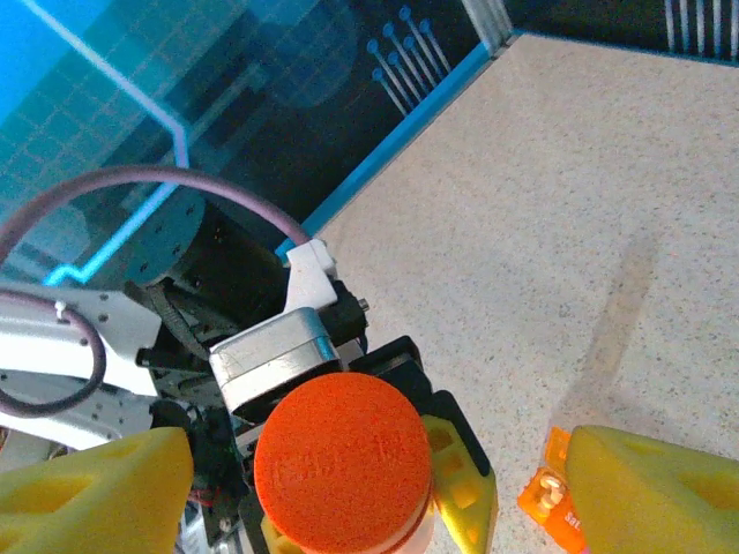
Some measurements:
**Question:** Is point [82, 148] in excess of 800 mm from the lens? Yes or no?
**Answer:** no

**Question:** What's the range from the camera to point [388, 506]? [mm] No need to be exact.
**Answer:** 115

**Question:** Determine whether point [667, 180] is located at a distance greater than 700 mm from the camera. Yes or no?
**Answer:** no

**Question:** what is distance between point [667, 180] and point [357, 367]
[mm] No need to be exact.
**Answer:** 417

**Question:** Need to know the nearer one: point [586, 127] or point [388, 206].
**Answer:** point [586, 127]

